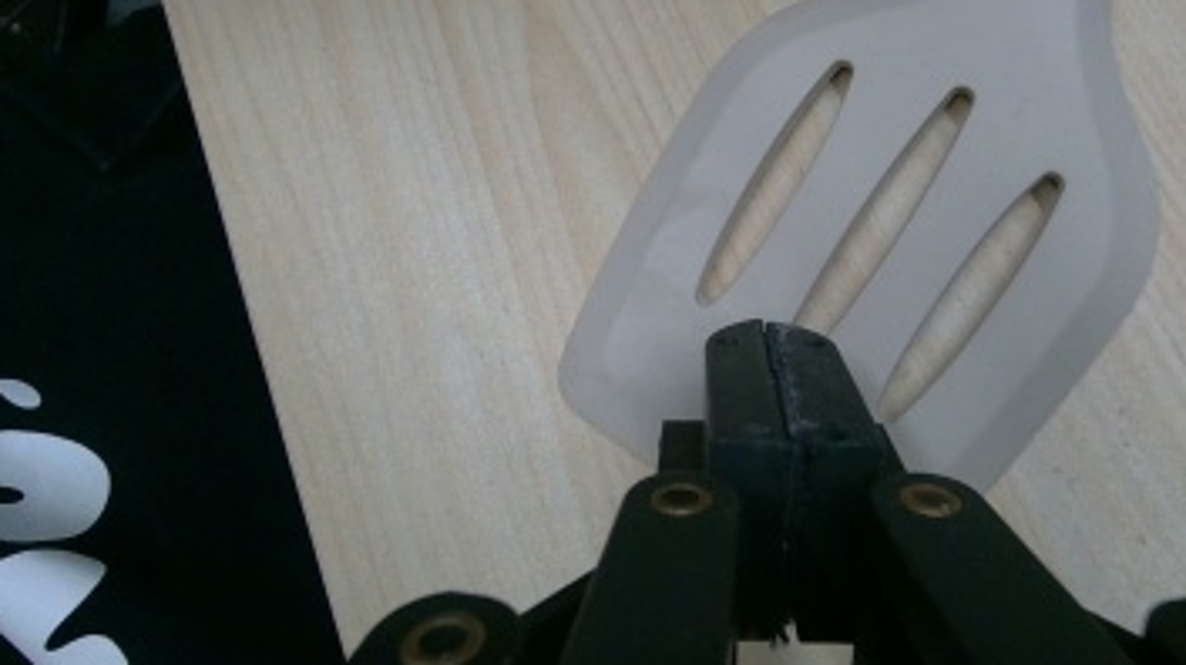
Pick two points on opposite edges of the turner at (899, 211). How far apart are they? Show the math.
Actual span ~ 8.6 cm
Edge pixels: (629, 211), (1154, 211)
Span in pixels = 1154 - 629 = 525 px
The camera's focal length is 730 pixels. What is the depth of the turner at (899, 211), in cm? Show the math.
Depth = focal length * actual span / span in pixels = 730 * 8.6 / 525 = 12.0 cm
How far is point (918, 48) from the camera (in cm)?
12.7
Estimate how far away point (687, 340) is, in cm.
12.1
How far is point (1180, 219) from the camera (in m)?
0.116
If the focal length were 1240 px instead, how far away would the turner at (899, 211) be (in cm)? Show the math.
Depth = focal length * actual span / span in pixels = 1240 * 8.6 / 525 = 20.3 cm
